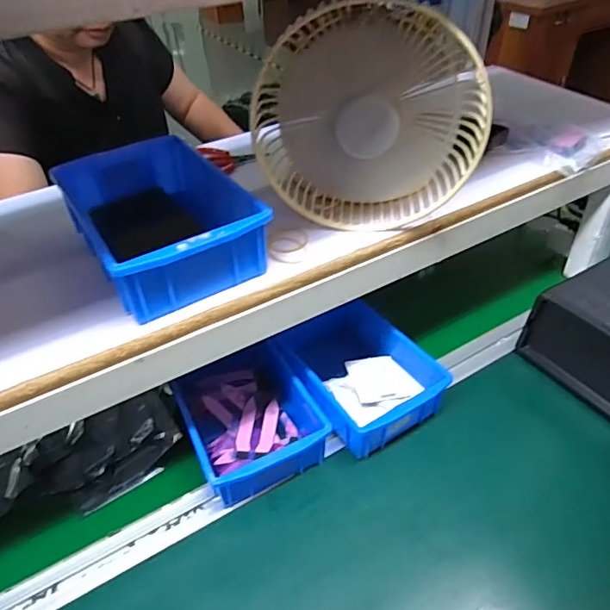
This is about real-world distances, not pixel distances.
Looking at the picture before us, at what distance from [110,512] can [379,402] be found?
315 millimetres

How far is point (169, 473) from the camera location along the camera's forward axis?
22.20 inches

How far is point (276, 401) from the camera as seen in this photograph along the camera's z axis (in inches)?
23.89

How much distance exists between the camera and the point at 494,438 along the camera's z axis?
0.59 m

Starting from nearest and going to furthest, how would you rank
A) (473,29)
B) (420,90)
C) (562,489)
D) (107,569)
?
(420,90) < (107,569) < (562,489) < (473,29)

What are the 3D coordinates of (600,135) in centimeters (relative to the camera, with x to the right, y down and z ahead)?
(35.1, -20.1, 60.5)

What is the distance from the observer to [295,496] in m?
0.53

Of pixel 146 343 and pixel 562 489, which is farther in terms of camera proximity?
pixel 562 489

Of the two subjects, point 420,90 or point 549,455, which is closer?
point 420,90

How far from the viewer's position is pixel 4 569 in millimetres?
499

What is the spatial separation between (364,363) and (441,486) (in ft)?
0.54

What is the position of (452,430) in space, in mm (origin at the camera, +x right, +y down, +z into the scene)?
(173, 146, 595)

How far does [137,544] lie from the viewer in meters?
0.51

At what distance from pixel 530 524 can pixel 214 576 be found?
0.32m

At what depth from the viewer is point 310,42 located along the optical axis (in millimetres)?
418

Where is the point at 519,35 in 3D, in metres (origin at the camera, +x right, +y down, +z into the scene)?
(0.927, -1.161, 2.197)

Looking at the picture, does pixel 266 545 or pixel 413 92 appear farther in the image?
pixel 266 545

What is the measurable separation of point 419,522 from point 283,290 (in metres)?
0.28

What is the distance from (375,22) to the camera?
0.41m

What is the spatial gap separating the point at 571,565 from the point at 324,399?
27.9 cm

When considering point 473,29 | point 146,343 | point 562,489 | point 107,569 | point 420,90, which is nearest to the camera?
point 146,343

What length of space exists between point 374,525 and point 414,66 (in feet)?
1.42

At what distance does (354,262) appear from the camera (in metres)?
0.47
